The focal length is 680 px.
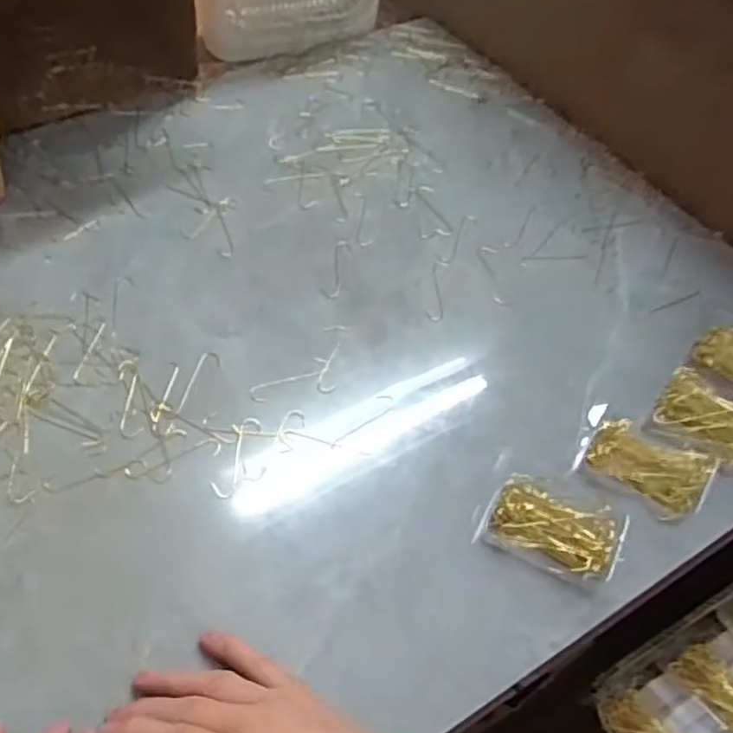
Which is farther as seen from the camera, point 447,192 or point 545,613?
point 447,192

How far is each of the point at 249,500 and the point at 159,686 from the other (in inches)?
5.08

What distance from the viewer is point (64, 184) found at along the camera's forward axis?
586mm

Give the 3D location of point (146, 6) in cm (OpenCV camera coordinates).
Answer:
(-21.3, -32.9, 68.8)

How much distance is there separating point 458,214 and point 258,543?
358 mm

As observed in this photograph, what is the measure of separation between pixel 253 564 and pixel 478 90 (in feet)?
1.918

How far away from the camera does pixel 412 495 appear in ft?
1.435

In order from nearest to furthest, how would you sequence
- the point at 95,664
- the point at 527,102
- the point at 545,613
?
1. the point at 95,664
2. the point at 545,613
3. the point at 527,102

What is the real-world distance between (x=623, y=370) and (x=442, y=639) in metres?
0.257

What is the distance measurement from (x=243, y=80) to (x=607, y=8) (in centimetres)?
33.7

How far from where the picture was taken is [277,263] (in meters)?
0.561

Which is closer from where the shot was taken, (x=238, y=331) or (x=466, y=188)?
(x=238, y=331)

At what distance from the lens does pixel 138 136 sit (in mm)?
645

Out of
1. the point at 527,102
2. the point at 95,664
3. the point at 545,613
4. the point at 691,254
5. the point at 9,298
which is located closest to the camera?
the point at 95,664

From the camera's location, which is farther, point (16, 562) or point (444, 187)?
point (444, 187)

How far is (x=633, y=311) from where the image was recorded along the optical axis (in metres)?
0.582

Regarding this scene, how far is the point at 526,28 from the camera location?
81.4 centimetres

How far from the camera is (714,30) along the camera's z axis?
641mm

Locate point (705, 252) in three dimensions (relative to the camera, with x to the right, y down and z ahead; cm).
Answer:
(28.4, -8.8, 65.9)

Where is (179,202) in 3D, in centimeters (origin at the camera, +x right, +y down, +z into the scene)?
(-16.2, -13.3, 59.3)

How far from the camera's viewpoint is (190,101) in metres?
0.690

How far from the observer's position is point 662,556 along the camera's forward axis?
438 millimetres

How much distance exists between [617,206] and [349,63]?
0.309 meters
